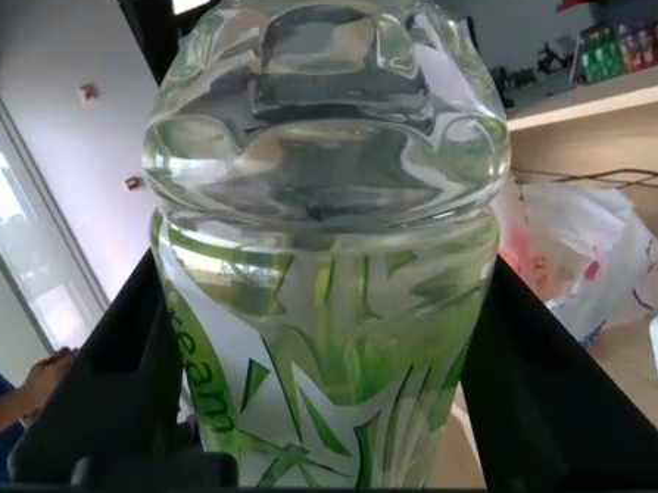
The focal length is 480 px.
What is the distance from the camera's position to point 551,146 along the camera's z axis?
100.2 centimetres

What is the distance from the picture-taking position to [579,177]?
92.6cm

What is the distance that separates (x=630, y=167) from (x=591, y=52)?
151.7 centimetres

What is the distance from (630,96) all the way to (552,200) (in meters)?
0.179

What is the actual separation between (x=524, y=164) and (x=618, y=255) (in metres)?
0.639

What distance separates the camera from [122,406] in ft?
0.237

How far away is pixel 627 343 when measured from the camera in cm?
47.6

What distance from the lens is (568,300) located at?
46.8cm

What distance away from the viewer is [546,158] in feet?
3.393

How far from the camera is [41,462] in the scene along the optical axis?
0.204 ft

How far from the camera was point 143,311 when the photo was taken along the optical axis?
9.2cm

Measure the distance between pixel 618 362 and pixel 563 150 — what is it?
628 millimetres

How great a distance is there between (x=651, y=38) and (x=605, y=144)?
1403 millimetres

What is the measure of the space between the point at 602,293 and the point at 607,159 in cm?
51.4

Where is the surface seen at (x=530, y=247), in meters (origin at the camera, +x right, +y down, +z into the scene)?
(0.238, 0.002, 0.600)

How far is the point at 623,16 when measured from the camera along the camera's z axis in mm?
2202

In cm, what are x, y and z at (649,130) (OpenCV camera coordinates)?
(49.0, -17.9, 78.8)

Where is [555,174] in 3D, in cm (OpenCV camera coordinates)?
(45.3, -14.6, 101.9)
